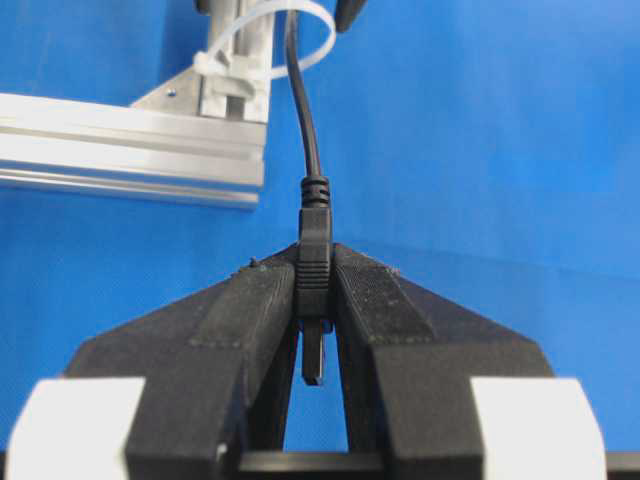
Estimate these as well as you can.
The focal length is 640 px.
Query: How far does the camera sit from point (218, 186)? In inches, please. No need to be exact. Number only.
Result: 11
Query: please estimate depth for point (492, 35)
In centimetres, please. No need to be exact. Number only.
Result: 35
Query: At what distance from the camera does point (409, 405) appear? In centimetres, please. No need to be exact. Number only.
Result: 7
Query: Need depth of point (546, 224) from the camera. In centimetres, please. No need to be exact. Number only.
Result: 32
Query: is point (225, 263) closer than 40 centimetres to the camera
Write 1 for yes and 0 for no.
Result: 1
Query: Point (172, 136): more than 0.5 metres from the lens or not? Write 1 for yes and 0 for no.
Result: 0
